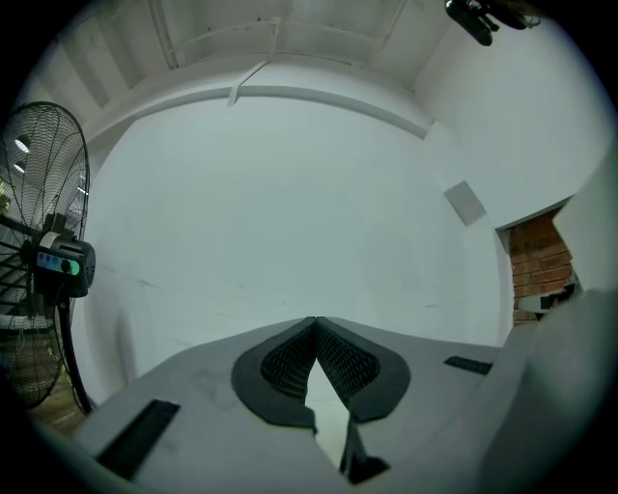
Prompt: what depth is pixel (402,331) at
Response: It's about 40.2 centimeters away.

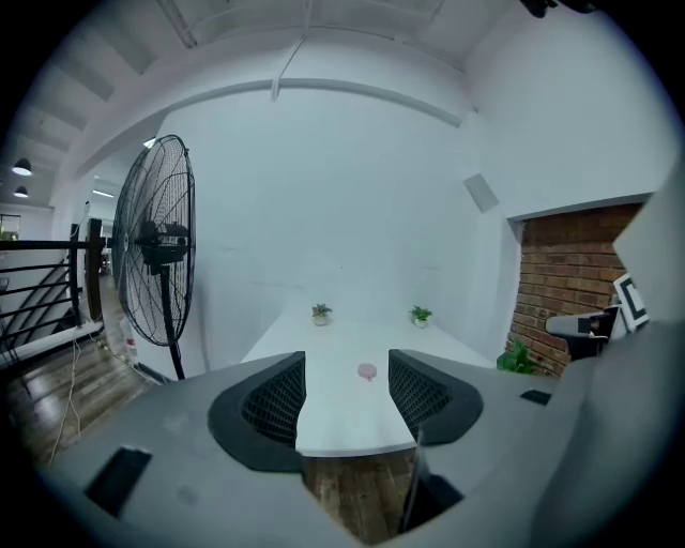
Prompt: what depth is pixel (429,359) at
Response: It's about 7.2 centimeters away.

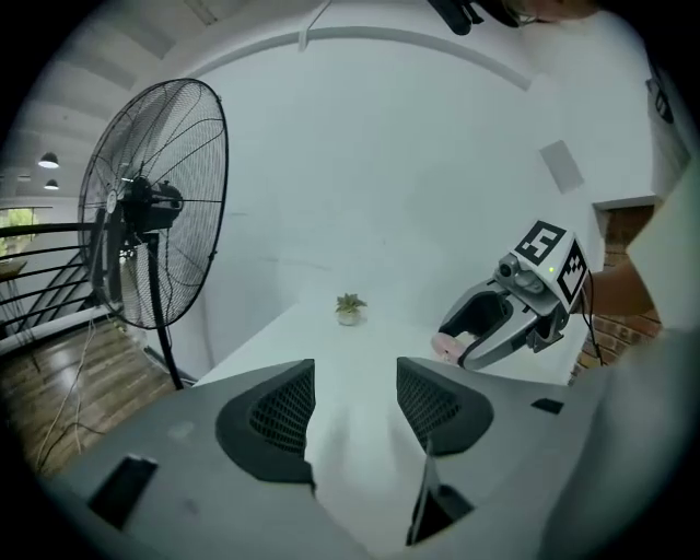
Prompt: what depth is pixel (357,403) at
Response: It's about 20.8 centimeters away.

